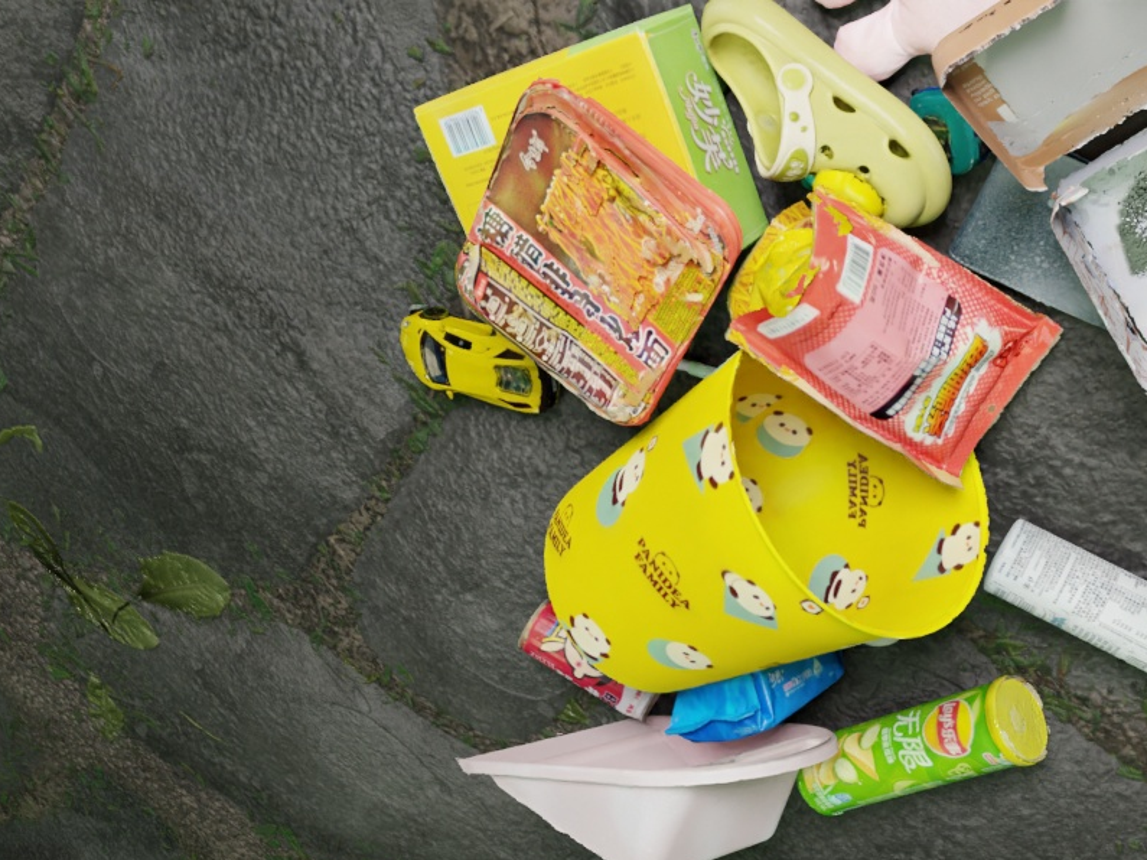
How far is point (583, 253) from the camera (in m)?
0.791
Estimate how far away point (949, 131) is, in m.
0.792
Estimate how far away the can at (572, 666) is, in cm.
120.7
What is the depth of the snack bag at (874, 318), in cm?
83.3
